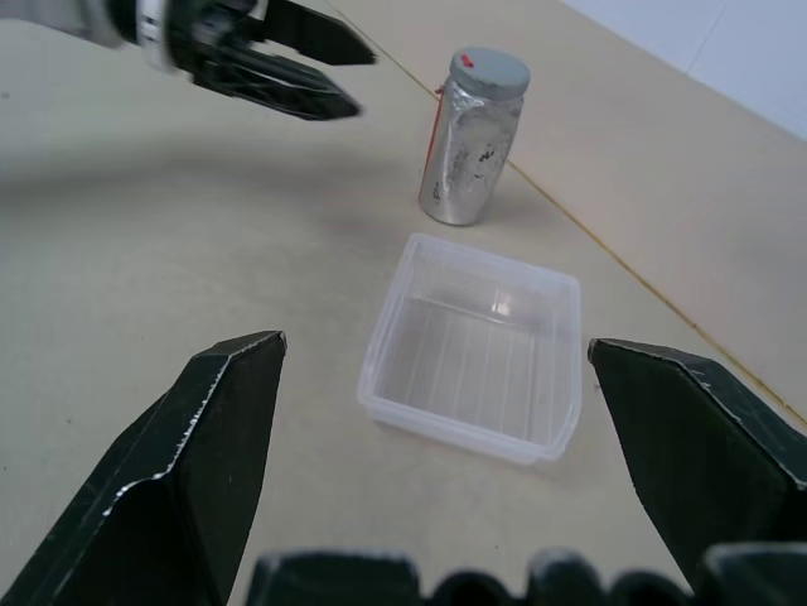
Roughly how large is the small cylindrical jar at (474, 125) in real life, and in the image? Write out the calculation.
Physical size ~ 11.3 cm
Edge pixels: (449, 222), (495, 50)
Size in pixels = sqrt((495 - 449)**2 + (222 - 50)**2) = 178 px
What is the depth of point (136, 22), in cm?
26.9
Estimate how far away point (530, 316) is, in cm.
30.8
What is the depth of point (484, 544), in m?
0.21
